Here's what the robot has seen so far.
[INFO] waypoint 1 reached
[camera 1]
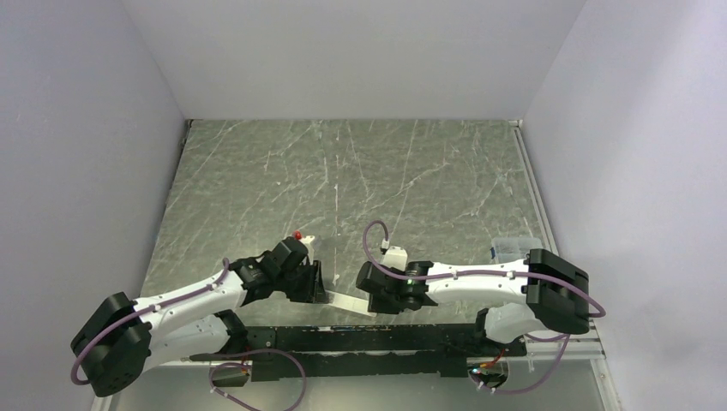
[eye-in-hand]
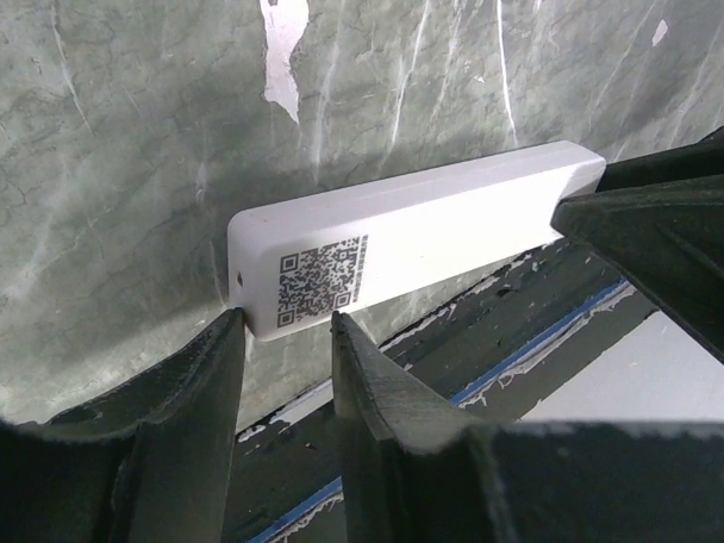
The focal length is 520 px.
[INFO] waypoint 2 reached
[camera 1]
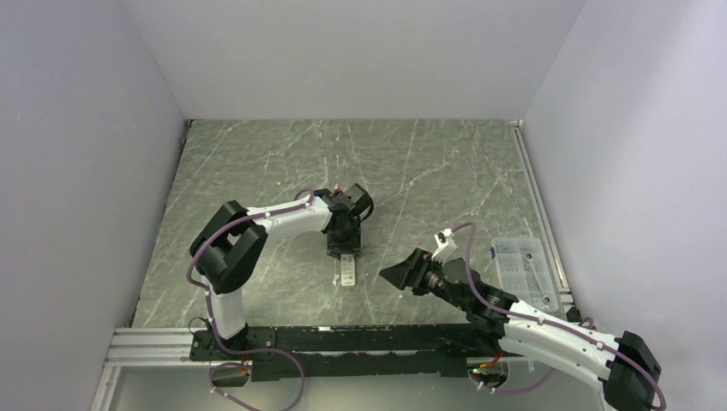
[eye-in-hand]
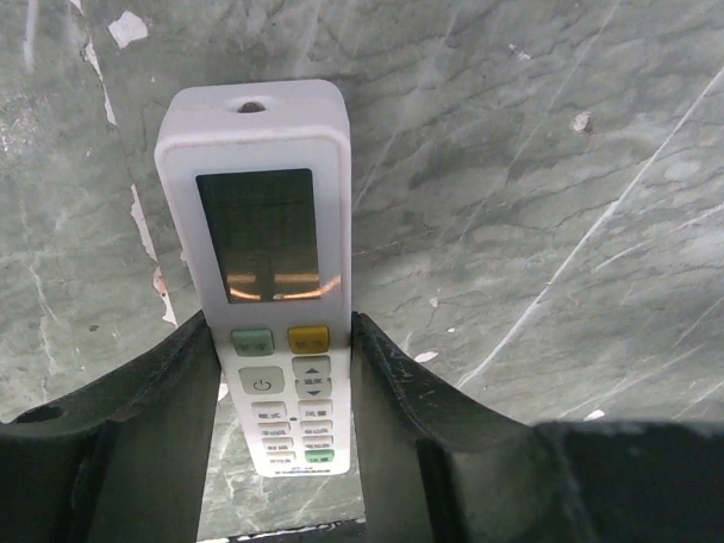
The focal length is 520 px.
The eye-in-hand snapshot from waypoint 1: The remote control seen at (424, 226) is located 5 cm from the end effector's fingertips.
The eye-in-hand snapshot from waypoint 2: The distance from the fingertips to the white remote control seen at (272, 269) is 4 cm.
